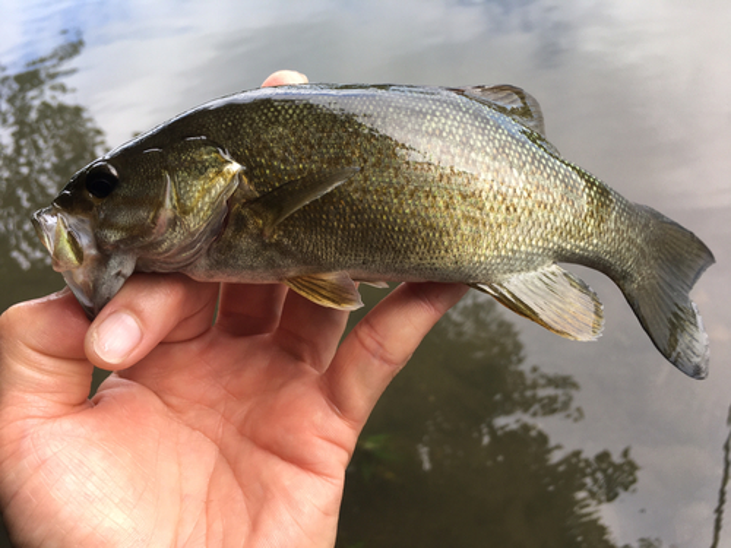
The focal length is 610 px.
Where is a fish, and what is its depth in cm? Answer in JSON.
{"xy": [377, 206], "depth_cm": 17.1}
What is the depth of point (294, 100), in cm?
17.5
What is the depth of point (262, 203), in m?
0.170
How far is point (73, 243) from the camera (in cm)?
16.6
